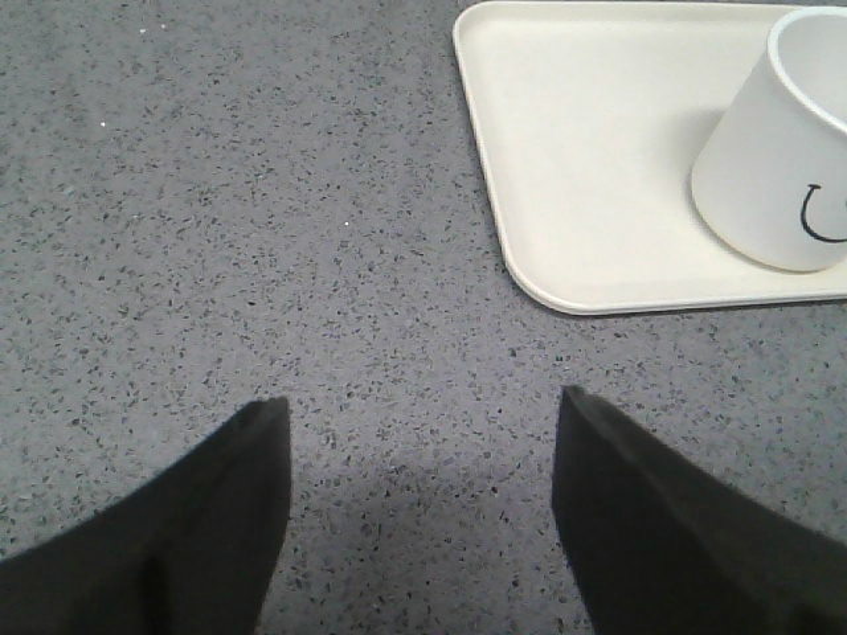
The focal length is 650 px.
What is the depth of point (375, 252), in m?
0.303
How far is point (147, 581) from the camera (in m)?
0.069
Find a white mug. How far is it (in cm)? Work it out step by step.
Position in the image: (769, 175)
Opposite edges: (768, 36), (768, 263)
Span in pixels = 263 - 36 = 227 px
Actual span ≈ 10.5 cm
Depth = focal length * actual span / span in pixels = 650 * 10.5 / 227 = 30.1 cm
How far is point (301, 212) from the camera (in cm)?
31.0
